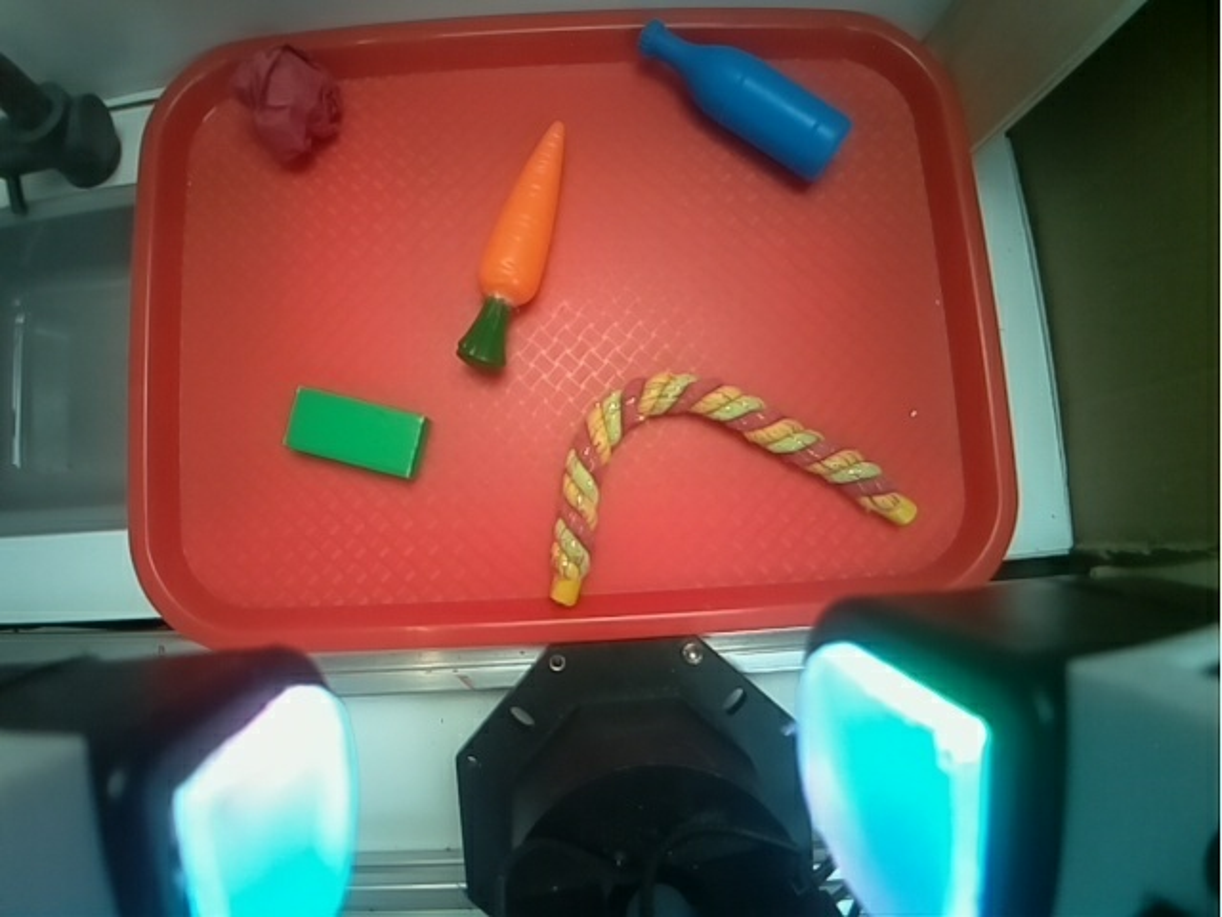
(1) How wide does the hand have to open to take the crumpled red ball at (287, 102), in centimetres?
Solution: 5.3 centimetres
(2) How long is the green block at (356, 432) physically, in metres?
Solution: 0.064 metres
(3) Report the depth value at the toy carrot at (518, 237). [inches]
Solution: 11.5 inches
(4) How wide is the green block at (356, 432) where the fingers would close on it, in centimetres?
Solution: 3.0 centimetres
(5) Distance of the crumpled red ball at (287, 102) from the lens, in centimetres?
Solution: 28.7 centimetres
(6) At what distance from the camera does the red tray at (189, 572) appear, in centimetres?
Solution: 28.9 centimetres
